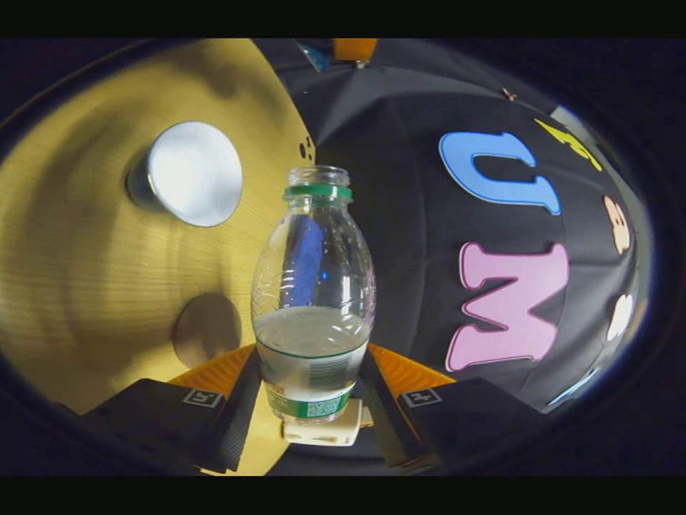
What's the camera's distance to the bottle seen at column 313, row 300 (millimeters)? Leave out the unit. 97
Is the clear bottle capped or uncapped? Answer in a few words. uncapped
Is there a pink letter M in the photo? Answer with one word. Yes
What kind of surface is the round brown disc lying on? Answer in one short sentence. It is lying on a light wooden surface.
As seen in the photo, which lies farther from the camera: the spot at column 293, row 255 or the spot at column 451, row 307? spot at column 451, row 307
Tell me how far into the scene the spot at column 489, row 278 sits, measured from the camera. (in millimeters) Leave out the unit. 503
